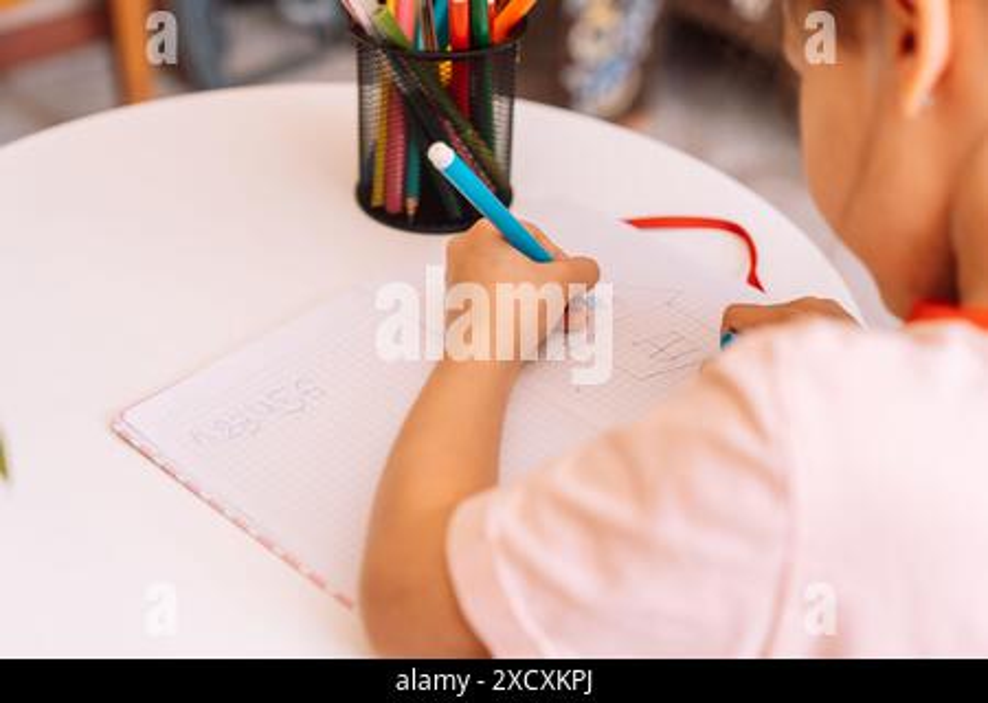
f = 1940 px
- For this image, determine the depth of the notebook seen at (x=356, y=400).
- 87.0 centimeters
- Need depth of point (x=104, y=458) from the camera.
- 83.4 centimeters
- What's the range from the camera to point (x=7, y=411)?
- 85.7 centimeters
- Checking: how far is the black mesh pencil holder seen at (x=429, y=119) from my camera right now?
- 95.9 centimeters
